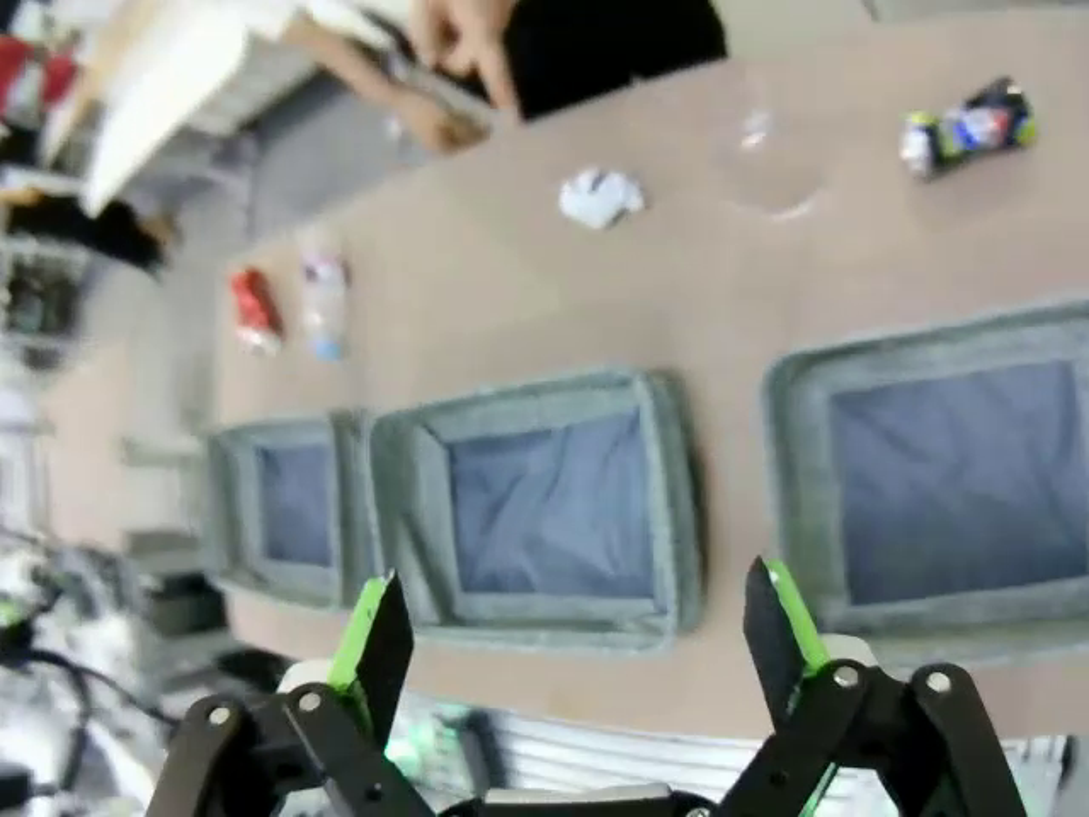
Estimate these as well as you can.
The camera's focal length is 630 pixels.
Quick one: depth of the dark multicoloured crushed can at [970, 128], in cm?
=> 33.8cm
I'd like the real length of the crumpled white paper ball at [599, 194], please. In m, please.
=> 0.076m
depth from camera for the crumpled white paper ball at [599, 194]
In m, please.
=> 0.514m
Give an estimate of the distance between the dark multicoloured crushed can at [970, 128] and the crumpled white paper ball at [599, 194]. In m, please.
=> 0.315m
